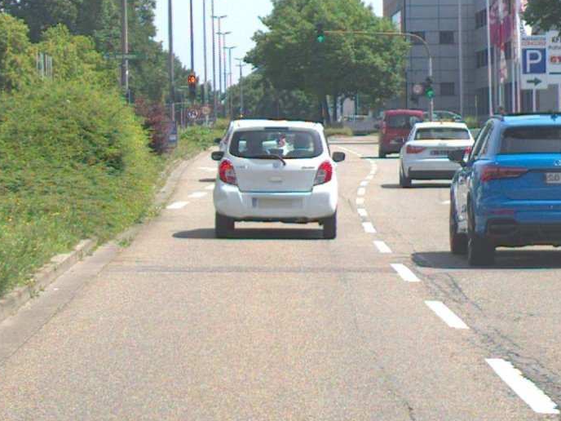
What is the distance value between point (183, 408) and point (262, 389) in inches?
48.5

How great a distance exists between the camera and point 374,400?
51.2 feet

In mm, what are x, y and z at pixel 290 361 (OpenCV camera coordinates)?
(65, 972, 18052)

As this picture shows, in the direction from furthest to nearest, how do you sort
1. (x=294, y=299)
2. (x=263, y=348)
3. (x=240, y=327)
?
1. (x=294, y=299)
2. (x=240, y=327)
3. (x=263, y=348)

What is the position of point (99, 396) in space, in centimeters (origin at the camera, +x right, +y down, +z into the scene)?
(-102, 104, 1574)

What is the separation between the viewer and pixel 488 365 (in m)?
17.8

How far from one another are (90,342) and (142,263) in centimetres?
1065

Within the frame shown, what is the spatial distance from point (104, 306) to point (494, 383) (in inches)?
289

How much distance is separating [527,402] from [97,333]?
559cm

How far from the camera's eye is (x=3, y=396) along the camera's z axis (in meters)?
15.6

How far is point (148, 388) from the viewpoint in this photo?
1620 centimetres

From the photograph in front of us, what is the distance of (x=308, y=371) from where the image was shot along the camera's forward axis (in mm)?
17519

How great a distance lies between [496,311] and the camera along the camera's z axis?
23014 millimetres

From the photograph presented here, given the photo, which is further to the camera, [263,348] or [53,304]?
[53,304]

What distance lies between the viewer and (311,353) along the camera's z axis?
1877 centimetres

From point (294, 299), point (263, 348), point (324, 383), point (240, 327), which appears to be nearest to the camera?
point (324, 383)

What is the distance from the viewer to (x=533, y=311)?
23052 millimetres

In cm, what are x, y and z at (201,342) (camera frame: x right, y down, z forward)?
(-55, 92, 1967)

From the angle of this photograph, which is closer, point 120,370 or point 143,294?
point 120,370

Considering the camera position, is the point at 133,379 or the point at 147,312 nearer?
the point at 133,379

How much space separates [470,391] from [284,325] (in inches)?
213

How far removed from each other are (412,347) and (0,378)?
361 centimetres

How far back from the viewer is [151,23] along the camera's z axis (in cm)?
6195
